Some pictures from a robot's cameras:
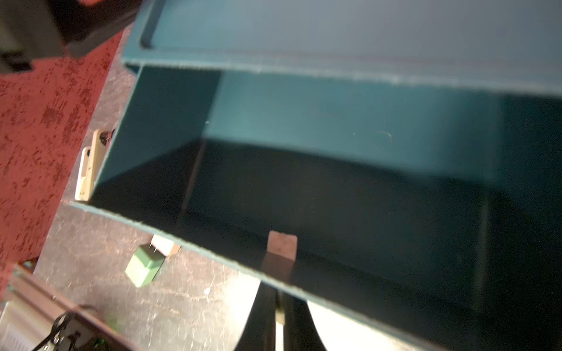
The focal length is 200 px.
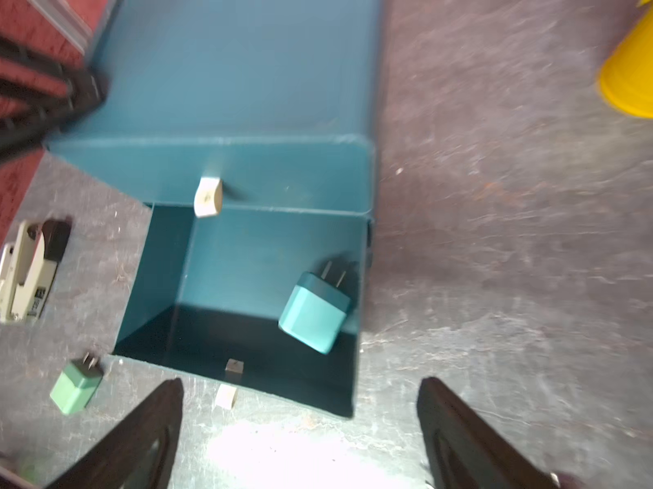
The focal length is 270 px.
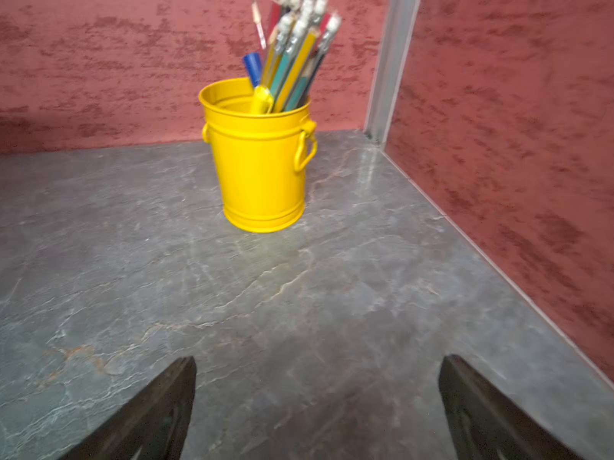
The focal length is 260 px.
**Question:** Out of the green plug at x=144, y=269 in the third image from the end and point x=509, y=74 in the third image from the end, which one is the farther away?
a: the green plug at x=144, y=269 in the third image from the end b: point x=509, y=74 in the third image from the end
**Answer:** a: the green plug at x=144, y=269 in the third image from the end

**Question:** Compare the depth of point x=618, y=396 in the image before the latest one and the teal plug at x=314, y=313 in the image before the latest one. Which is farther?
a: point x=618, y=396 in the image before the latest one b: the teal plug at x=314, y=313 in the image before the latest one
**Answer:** a: point x=618, y=396 in the image before the latest one

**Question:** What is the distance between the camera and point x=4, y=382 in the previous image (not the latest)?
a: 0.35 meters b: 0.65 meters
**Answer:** a: 0.35 meters

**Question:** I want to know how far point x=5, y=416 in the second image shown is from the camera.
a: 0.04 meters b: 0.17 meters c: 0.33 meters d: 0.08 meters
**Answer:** c: 0.33 meters

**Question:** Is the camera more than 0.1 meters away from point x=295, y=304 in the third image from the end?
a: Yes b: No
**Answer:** b: No

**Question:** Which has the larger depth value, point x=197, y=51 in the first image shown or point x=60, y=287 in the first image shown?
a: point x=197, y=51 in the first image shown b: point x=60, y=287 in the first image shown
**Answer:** b: point x=60, y=287 in the first image shown

